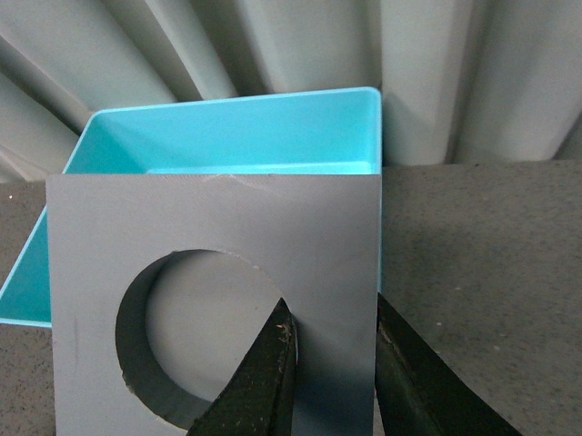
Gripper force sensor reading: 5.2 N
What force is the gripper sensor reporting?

5.2 N

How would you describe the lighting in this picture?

Soft and fairly dim

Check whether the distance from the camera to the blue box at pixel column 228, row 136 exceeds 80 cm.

no

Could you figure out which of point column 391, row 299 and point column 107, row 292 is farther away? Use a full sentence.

Of the two, point column 391, row 299 and point column 107, row 292, the farther is point column 391, row 299.

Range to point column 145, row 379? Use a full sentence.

In camera coordinates, point column 145, row 379 has a depth of 10.1 cm.

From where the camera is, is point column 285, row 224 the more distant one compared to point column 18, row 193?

no

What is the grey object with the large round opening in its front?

It is a grey box-like block or panel with a circular hole in it.

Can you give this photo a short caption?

Gripper at a grey block with a round hole

